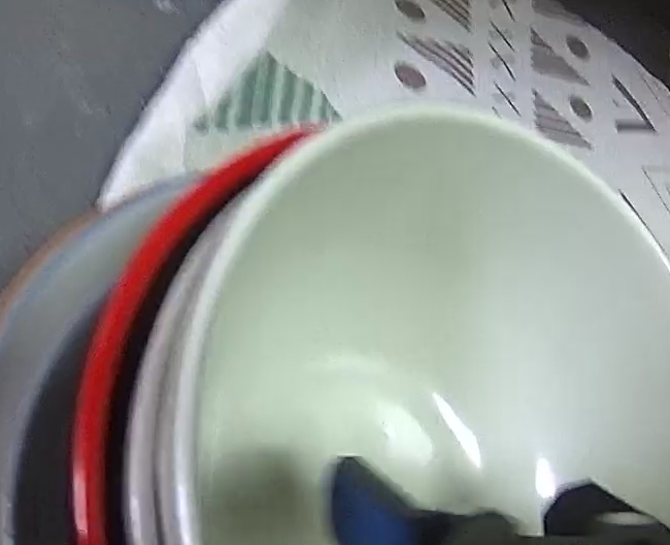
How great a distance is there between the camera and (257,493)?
6.92 inches

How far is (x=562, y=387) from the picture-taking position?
0.21m

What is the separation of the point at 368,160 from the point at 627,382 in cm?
9.6

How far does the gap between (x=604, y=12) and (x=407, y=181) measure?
0.38 m

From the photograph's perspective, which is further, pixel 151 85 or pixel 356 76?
pixel 356 76

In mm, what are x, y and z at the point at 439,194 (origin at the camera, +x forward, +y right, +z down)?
(179, 25, -18)

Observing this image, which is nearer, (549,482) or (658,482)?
(658,482)

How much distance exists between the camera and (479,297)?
0.666 ft

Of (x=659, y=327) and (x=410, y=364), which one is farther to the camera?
(x=410, y=364)

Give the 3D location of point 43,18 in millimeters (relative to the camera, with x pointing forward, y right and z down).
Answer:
(261, -105, -97)

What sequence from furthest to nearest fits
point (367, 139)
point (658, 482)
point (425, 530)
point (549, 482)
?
point (549, 482), point (658, 482), point (367, 139), point (425, 530)

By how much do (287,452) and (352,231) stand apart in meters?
0.06

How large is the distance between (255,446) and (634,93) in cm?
38.5

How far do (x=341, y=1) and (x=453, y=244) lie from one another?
19.1 centimetres

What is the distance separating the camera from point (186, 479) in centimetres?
10.5

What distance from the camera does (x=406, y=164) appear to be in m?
0.17

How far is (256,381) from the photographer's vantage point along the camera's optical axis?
180mm

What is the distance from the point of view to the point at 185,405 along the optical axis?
0.11 meters

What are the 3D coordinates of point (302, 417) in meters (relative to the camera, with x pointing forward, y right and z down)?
(0.189, -0.008, 0.036)

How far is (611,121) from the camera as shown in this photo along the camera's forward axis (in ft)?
1.43

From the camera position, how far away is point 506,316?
0.20m

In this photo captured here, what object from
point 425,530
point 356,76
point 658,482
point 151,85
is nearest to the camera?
point 425,530

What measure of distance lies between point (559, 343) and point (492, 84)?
0.694ft
